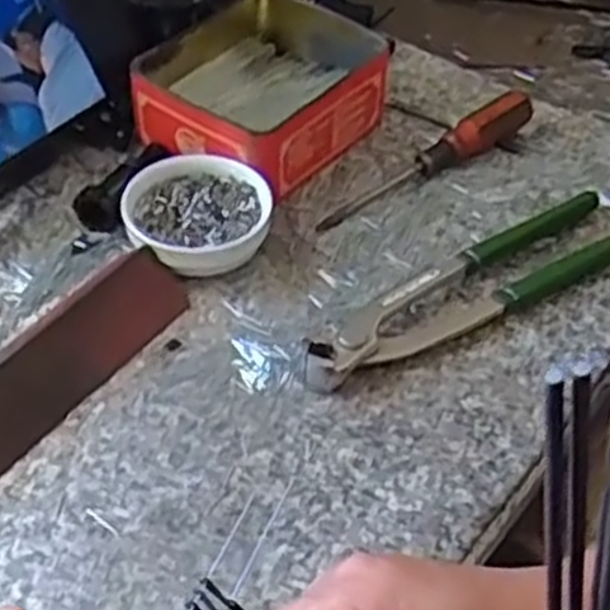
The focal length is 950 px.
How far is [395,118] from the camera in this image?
1.895ft

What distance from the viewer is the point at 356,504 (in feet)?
1.27

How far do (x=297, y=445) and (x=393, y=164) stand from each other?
0.20 metres

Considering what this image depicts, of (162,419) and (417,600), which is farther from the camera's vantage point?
(162,419)

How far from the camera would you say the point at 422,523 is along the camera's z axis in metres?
0.38

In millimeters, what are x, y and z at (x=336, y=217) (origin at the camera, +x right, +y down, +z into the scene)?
(17, -46, 508)

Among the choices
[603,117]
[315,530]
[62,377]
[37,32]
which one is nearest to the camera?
[315,530]

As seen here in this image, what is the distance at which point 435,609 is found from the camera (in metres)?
0.26

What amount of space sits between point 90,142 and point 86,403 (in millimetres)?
189

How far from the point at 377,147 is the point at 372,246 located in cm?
8.4

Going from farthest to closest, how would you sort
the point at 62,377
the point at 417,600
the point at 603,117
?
1. the point at 603,117
2. the point at 62,377
3. the point at 417,600

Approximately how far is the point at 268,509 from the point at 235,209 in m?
0.17

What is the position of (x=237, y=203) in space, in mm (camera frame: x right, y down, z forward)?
(-34, -51, 486)

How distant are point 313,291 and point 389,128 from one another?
0.476ft

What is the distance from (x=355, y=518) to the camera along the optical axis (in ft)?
1.26

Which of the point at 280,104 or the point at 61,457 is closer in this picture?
the point at 61,457

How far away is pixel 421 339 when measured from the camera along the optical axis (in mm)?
447

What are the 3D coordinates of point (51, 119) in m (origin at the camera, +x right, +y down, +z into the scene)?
(-0.135, -0.098, 0.514)

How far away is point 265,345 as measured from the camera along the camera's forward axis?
0.45 m

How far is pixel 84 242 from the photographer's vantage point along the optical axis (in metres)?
0.49

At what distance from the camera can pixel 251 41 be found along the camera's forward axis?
0.60 meters

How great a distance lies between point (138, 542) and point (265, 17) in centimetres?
35.8
